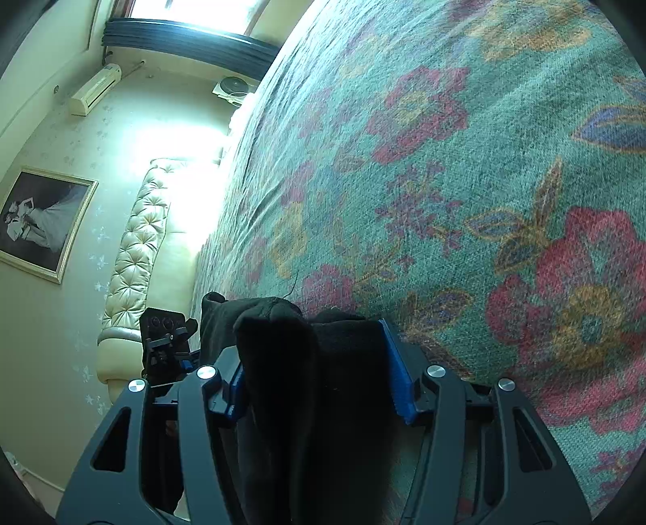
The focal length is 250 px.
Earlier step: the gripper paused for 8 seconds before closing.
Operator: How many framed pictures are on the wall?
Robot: One framed picture
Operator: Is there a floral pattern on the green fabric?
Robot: Yes, the green fabric has a floral pattern.
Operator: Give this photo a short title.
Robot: Gripper Holding Dark Fabric in a Bedroom
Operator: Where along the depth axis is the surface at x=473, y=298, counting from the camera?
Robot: 8 cm
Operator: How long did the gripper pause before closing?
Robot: It paused for 8 seconds.
